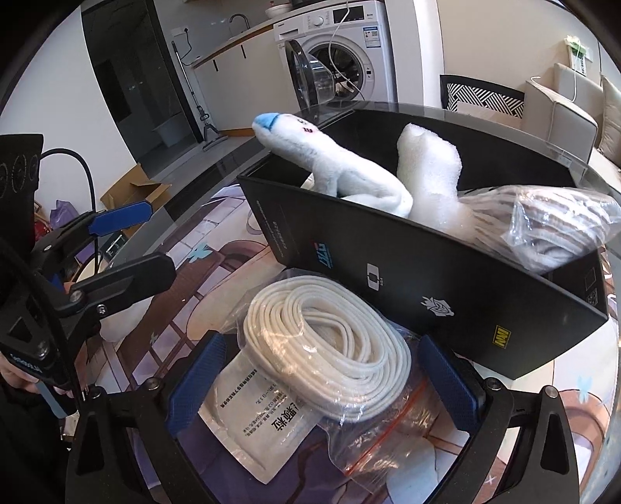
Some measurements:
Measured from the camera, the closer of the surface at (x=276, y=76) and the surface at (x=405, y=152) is the surface at (x=405, y=152).
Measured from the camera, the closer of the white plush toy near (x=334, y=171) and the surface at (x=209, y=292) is the white plush toy near (x=334, y=171).
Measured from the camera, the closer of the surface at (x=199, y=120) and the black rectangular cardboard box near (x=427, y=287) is the black rectangular cardboard box near (x=427, y=287).
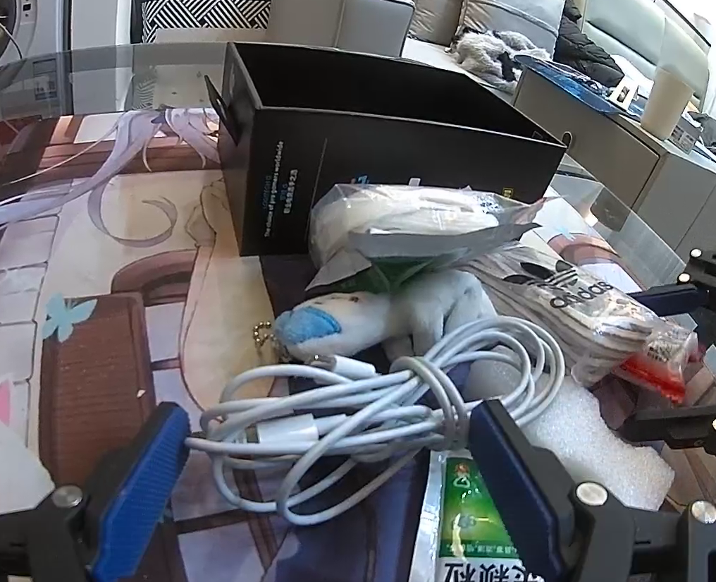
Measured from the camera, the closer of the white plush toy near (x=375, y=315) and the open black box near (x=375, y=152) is the white plush toy.
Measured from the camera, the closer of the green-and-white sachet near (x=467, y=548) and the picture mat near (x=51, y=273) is the green-and-white sachet.
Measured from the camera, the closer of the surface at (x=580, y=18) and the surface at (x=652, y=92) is the surface at (x=652, y=92).
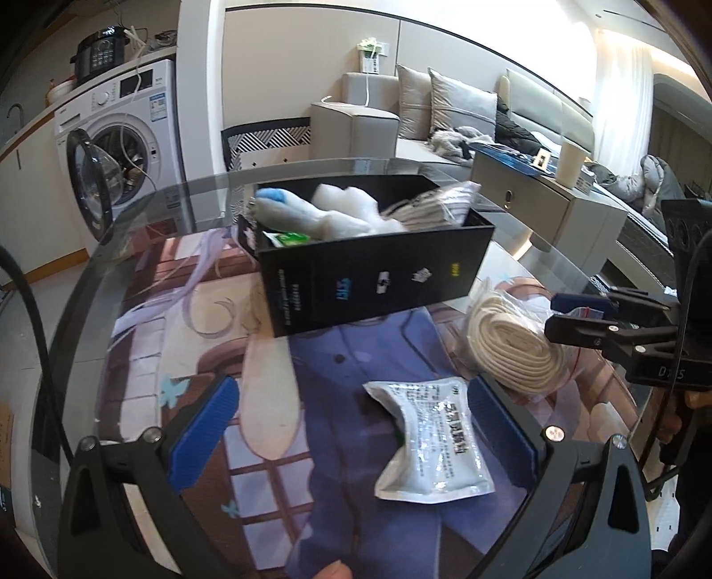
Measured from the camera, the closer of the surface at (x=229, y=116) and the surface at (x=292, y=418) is the surface at (x=292, y=418).
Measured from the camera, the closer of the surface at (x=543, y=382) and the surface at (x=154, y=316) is the surface at (x=543, y=382).
